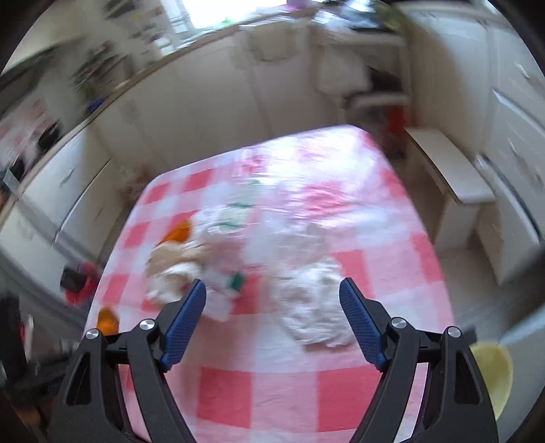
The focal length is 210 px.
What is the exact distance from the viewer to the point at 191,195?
0.353 metres

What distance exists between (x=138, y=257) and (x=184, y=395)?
0.759 ft

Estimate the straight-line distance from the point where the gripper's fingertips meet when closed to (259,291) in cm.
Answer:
8.0

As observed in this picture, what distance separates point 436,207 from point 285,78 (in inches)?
34.81

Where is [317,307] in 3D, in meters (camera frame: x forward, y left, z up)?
(0.169, -0.038, -0.069)

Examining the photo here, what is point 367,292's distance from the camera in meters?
0.169

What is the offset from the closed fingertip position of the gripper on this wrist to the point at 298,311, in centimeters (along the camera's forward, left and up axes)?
(4.7, -2.2, -3.8)

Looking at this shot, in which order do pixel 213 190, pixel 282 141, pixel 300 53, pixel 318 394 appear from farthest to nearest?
pixel 300 53
pixel 282 141
pixel 213 190
pixel 318 394

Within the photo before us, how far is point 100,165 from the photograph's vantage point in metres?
1.015

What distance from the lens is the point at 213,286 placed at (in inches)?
6.82

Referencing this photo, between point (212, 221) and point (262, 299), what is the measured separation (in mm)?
92

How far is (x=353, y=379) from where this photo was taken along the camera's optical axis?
125mm

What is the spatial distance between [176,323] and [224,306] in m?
0.100

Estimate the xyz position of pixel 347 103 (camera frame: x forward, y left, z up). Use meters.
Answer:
(0.649, -0.281, 0.469)

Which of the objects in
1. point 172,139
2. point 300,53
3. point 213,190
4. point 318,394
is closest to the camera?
point 318,394

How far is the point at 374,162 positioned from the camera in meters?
0.273

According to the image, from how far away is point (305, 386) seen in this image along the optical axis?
13.2 centimetres

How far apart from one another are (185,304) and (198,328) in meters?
0.129

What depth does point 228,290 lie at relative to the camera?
175 millimetres

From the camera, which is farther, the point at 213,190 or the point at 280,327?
the point at 213,190

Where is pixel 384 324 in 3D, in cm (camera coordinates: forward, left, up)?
(7.3, -4.8, -4.1)

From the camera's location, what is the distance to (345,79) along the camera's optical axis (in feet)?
2.013

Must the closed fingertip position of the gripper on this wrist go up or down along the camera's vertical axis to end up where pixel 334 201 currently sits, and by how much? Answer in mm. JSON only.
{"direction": "up", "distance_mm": 70}

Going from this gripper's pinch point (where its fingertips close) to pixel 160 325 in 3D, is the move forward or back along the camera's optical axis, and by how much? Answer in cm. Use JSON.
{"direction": "back", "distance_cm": 5.6}

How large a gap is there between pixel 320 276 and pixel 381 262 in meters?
0.063

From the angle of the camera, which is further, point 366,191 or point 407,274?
point 366,191

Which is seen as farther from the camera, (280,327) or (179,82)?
(179,82)
